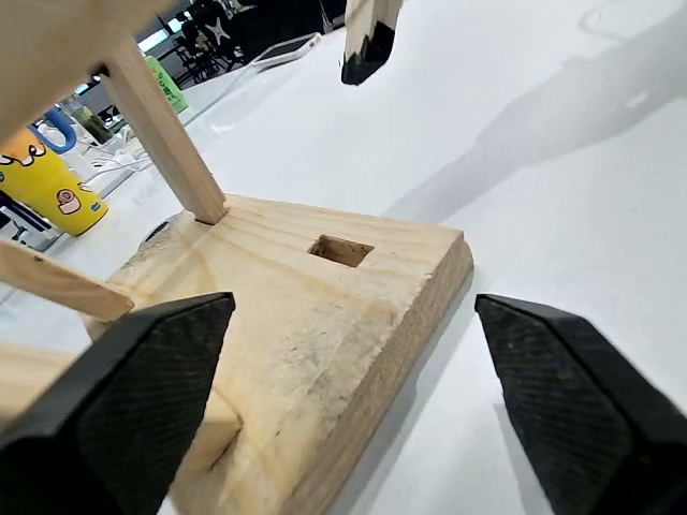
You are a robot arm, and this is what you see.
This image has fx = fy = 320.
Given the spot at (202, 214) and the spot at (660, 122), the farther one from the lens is the spot at (202, 214).
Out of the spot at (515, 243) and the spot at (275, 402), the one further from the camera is the spot at (515, 243).
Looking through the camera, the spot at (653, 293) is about 10.3 centimetres away.
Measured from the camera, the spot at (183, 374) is 7.3 centimetres away.
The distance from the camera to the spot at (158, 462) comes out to 6.4 centimetres.
